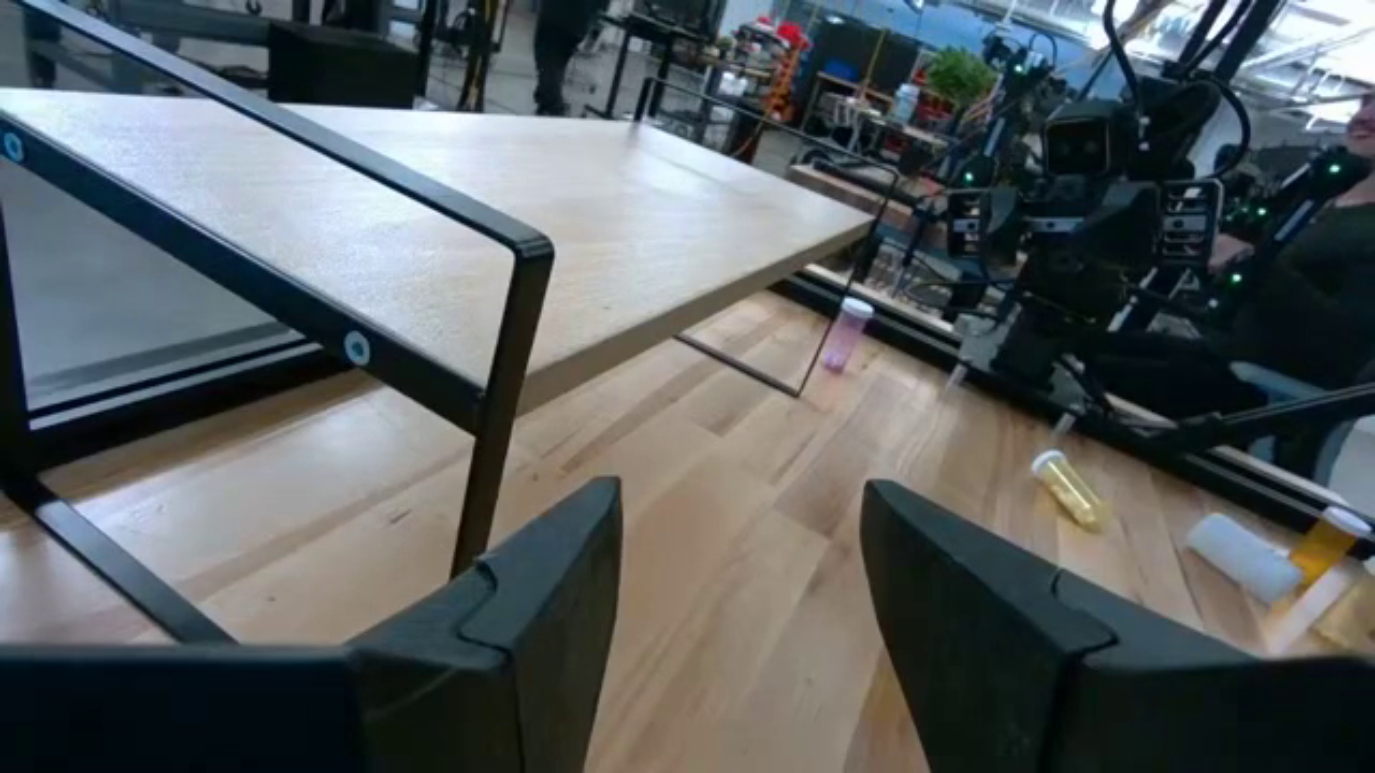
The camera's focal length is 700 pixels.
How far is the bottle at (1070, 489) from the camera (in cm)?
49.8
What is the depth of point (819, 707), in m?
0.289
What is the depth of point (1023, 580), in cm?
7.2
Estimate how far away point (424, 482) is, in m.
0.332
